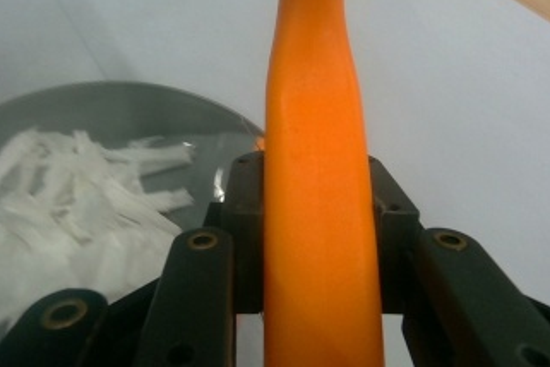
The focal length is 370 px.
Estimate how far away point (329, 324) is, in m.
0.069
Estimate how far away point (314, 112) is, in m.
0.084
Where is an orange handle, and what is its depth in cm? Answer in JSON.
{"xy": [322, 306], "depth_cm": 7.0}
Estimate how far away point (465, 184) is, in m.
0.211
